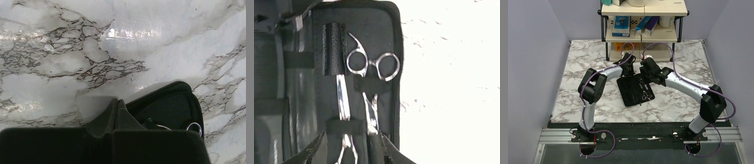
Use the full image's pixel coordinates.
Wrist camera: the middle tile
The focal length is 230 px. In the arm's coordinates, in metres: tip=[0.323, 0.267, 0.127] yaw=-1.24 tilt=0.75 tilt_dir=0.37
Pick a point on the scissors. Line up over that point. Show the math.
Scissors: at (356, 163)
Going straight down, the gripper lands at: (359, 116)
Gap right in the picture ≈ -0.004 m
Gap up in the picture ≈ -0.056 m
Picture right, in the arm's axes = (cos(yaw), sin(yaw)) = (cos(-1.24), sin(-1.24)) = (0.325, -0.946)
Picture up, in the arm's axes = (-sin(yaw), cos(yaw)) = (0.946, 0.325)
Move = gap right · picture right + gap up · picture up = -0.004 · (0.325, -0.946) + (-0.056) · (0.946, 0.325) = (-0.054, -0.014) m
Target = tip + move = (0.323, 0.267) + (-0.054, -0.014) = (0.269, 0.253) m
Distance to move = √((-0.054)² + (-0.014)²) = 0.056 m
Lined up before moving (within 0.02 m)? 0.056 ≥ 0.02, so no
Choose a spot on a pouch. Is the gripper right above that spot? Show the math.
Pouch: at (390, 27)
Going straight down, the gripper lands at: (359, 116)
Gap right in the picture ≈ 0.034 m
Gap up in the picture ≈ 0.093 m
Picture right, in the arm's axes = (cos(yaw), sin(yaw)) = (cos(-1.24), sin(-1.24)) = (0.325, -0.946)
Picture up, in the arm's axes = (-sin(yaw), cos(yaw)) = (0.946, 0.325)
Move = gap right · picture right + gap up · picture up = 0.034 · (0.325, -0.946) + 0.093 · (0.946, 0.325) = (0.099, -0.002) m
Target = tip + move = (0.323, 0.267) + (0.099, -0.002) = (0.422, 0.265) m
Distance to move = √(0.099² + (-0.002)²) = 0.099 m
Lined up (within 0.02 m)? 0.099 ≥ 0.02, so no
